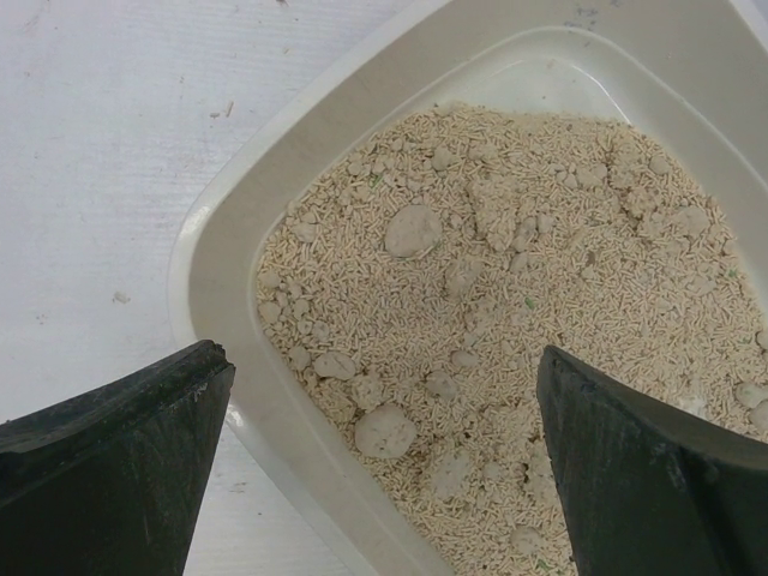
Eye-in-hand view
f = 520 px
Q1. In image terms, is the litter box near (670, 65) left of the end effector?
A1. no

Q2. How far must the jaws travel forward to reach the level of the litter box near (670, 65)? No need to be exact.
A2. 0.17 m

